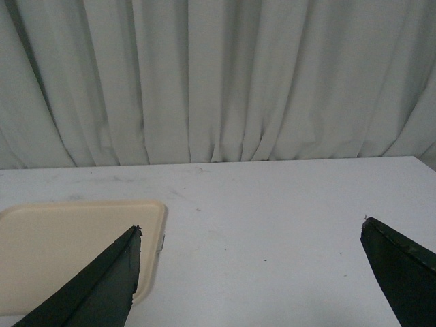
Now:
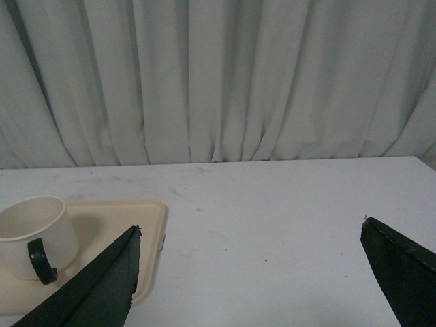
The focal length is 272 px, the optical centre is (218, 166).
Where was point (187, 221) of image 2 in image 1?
[186, 221]
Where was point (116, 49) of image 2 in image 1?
[116, 49]
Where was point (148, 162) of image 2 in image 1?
[148, 162]
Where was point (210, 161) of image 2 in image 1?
[210, 161]
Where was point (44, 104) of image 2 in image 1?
[44, 104]
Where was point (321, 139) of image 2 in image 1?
[321, 139]
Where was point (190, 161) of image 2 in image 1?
[189, 161]
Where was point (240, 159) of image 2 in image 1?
[239, 159]
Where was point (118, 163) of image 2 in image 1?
[118, 164]
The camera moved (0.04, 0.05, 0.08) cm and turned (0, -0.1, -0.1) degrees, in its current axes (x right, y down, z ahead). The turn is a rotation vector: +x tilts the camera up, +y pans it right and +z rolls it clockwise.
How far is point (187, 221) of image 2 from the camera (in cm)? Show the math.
Same point in image 1: (186, 221)
Lens distortion: small
With the camera's turn undone = (186, 221) rotated by (0, 0.1, 0.1) degrees = (186, 221)
Parallax in x = 186 − 187 = -1 px, too small to triangulate
Depth by eye ≈ 49.1 cm
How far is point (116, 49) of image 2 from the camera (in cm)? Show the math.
Same point in image 1: (116, 49)
Lens distortion: small
With the camera's turn undone = (116, 49) rotated by (0, 0.1, 0.1) degrees = (117, 49)
Parallax in x = 117 − 116 = 1 px, too small to triangulate
Depth by eye ≈ 48.4 cm
